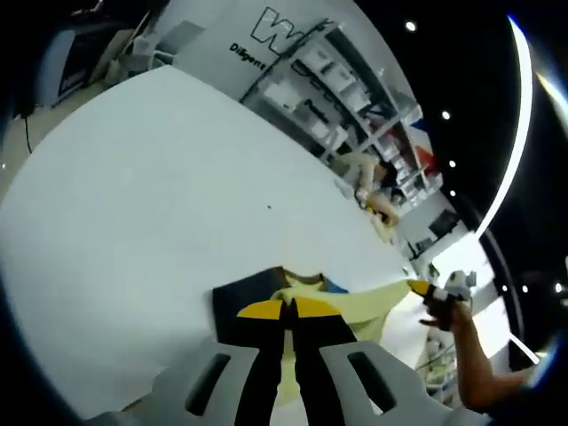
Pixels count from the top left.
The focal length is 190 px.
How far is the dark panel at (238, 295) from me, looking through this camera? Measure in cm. 22.0 cm
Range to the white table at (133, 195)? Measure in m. 0.189 m
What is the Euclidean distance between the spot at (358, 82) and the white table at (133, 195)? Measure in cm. 294.5 cm
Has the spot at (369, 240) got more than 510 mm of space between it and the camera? yes
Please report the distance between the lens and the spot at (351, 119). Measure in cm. 259.1 cm
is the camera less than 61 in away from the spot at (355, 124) no
